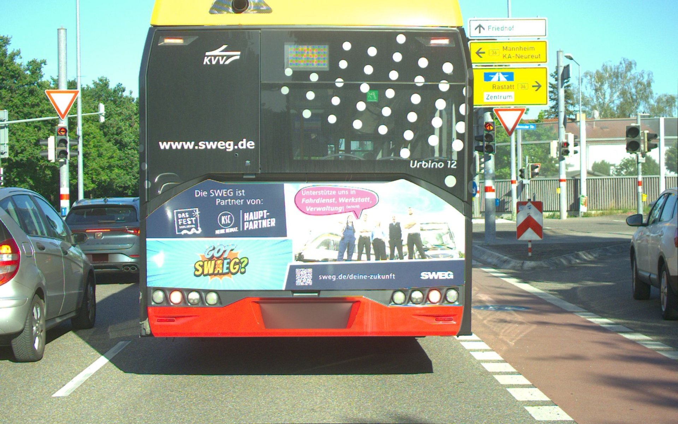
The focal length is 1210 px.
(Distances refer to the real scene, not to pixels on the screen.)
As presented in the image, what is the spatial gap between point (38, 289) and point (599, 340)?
5.62 metres

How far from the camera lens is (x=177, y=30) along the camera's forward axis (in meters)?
9.11

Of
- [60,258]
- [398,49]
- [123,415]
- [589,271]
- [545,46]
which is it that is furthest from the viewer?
[545,46]

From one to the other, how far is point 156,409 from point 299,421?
3.55 feet

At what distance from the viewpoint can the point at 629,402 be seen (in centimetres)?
874

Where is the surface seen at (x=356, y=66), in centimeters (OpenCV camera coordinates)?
(15, -104, 895)

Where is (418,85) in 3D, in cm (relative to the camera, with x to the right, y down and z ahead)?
(61, -90, 903)

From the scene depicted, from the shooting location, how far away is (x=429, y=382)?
9.66 metres

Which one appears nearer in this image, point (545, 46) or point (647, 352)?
point (647, 352)

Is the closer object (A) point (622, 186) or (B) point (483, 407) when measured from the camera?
(B) point (483, 407)

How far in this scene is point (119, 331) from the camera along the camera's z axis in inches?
514

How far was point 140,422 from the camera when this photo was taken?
7.94 meters

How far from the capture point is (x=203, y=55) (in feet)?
29.7

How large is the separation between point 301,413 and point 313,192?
1.88 meters

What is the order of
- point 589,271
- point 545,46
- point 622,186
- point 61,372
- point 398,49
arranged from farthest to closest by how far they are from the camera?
point 622,186, point 545,46, point 589,271, point 61,372, point 398,49

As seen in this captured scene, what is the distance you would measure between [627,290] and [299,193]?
10.4m

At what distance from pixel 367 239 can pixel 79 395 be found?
2.44 metres

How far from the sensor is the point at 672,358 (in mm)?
11077

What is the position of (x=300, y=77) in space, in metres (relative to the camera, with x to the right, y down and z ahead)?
(-0.27, -0.97, 9.04)

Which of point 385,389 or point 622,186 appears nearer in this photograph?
point 385,389

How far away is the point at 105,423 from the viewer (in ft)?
25.9

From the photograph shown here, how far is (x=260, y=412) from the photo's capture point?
8.37 meters

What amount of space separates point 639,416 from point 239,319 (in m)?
2.97
